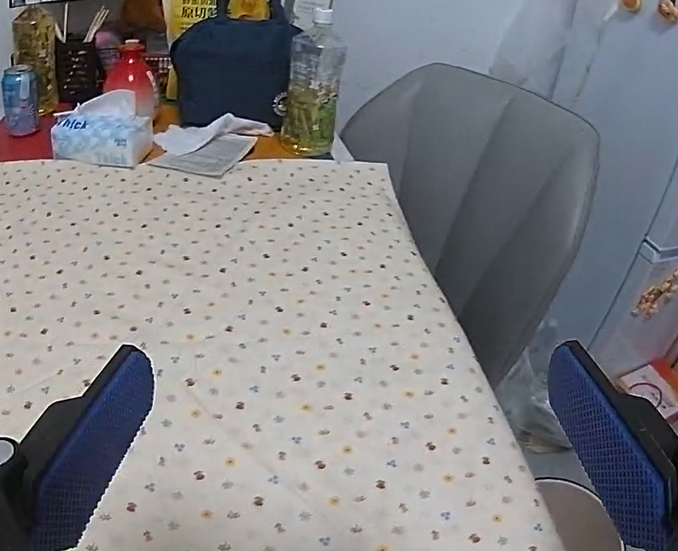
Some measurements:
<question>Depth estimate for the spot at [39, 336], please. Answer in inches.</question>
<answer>15.5 inches</answer>
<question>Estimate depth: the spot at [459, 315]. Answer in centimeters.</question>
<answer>86.2 centimeters</answer>
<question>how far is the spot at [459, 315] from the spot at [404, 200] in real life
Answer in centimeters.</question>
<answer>23.1 centimeters</answer>
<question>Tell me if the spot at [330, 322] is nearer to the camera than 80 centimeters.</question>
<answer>yes</answer>
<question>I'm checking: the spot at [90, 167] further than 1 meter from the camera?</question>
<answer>no</answer>
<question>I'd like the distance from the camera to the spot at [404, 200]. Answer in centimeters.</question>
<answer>89.1 centimeters</answer>
